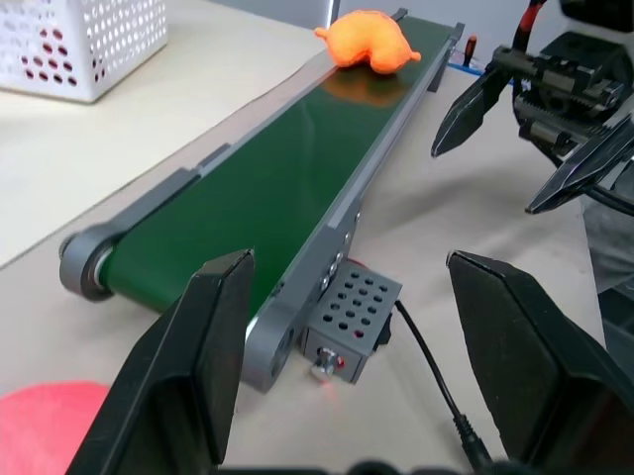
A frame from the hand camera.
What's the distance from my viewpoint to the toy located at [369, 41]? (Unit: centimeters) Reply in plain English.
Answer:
The camera is 41.2 cm from the toy located at [369, 41].
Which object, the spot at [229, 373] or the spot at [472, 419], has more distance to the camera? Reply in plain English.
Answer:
Probably the spot at [472, 419].
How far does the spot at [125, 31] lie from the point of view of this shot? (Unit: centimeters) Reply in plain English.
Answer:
42.2 cm.
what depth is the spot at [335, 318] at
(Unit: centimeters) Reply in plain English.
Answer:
Roughly 22.2 cm.
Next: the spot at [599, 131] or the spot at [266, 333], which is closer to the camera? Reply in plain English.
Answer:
Closer: the spot at [266, 333]
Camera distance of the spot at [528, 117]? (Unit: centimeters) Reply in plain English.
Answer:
Approximately 24.3 cm.
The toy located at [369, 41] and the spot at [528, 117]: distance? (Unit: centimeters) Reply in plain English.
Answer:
Close to 22.9 cm.
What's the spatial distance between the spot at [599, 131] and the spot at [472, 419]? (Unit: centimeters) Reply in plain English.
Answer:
17.5 cm or so.
